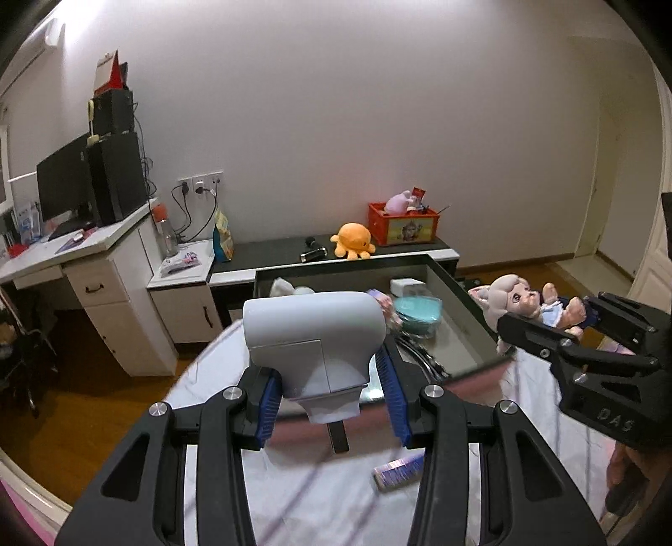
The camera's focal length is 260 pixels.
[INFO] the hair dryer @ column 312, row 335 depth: 8.7 centimetres
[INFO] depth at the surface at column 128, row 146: 77.6 centimetres
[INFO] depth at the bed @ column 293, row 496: 16.4 centimetres
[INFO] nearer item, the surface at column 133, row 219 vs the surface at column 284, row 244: the surface at column 133, row 219
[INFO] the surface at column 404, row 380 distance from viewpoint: 8.4 centimetres
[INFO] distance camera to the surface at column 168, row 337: 106.6 centimetres
